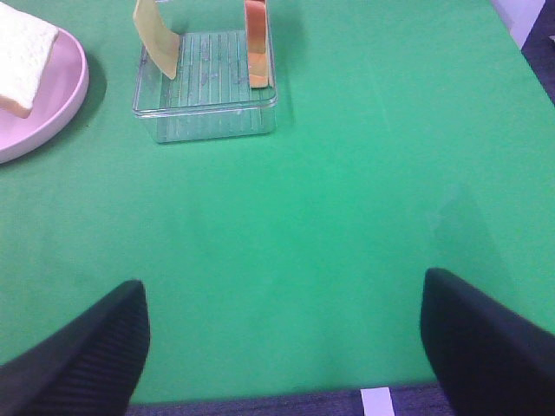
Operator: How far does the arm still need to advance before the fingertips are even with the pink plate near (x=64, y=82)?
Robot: 390 mm
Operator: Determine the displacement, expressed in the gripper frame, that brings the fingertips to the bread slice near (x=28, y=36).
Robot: left: 242 mm / up: 61 mm / forward: 368 mm
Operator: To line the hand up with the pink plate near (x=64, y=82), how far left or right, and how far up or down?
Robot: left: 223 mm / up: 14 mm
